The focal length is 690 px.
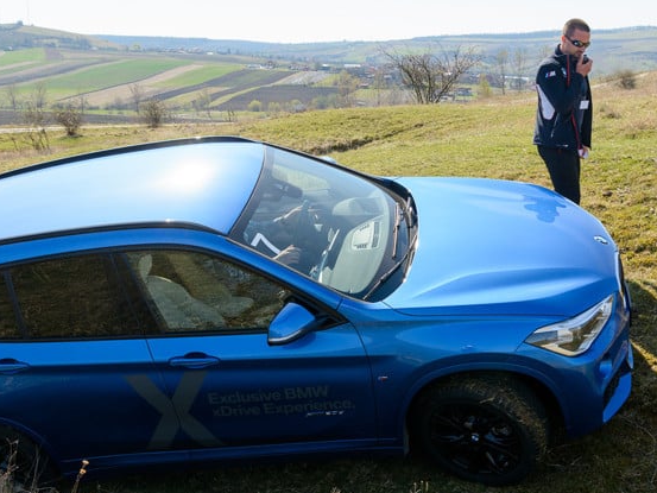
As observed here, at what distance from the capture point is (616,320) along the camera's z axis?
12.5ft

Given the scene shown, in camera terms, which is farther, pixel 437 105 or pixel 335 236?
pixel 437 105

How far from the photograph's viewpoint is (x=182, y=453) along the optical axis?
3.91 meters

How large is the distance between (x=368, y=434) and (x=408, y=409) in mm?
267

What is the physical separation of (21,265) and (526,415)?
113 inches

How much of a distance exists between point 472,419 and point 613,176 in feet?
19.8

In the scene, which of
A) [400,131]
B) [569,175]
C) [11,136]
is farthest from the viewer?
[11,136]

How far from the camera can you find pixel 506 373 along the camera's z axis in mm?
3578

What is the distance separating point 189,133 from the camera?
3427cm

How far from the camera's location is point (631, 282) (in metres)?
6.06

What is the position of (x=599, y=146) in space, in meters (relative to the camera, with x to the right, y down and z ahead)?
(4.16, -1.52, 10.59)

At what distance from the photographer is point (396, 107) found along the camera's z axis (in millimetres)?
25752

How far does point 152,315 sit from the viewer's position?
3.76m

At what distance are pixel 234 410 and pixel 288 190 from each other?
5.01 ft

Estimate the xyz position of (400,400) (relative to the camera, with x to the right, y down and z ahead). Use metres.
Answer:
(0.39, 0.83, 3.64)

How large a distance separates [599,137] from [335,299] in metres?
9.76

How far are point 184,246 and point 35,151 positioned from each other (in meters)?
31.9

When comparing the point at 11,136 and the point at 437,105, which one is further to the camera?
the point at 11,136

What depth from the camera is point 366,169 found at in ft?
43.9

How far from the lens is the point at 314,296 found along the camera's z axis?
3640 millimetres

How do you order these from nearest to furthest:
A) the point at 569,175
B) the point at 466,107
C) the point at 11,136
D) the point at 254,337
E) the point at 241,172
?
the point at 254,337 < the point at 241,172 < the point at 569,175 < the point at 466,107 < the point at 11,136

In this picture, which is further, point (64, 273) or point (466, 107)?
point (466, 107)

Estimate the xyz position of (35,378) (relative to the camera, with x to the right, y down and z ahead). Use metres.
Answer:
(-1.64, 0.74, 3.82)
